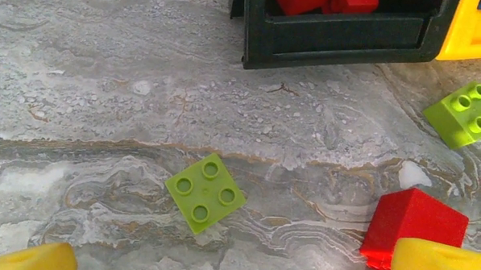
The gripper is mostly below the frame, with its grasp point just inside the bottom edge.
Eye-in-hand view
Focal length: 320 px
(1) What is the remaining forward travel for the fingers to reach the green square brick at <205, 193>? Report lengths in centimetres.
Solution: I'd say 6.7 cm.
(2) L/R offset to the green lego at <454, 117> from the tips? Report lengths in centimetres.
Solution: Probably 13.8 cm to the right.
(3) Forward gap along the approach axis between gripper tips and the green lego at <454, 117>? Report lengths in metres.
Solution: I'd say 0.113 m.
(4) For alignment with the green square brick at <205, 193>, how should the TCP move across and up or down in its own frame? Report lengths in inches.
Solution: The gripper should go 0.5 in to the left and 0.9 in down.
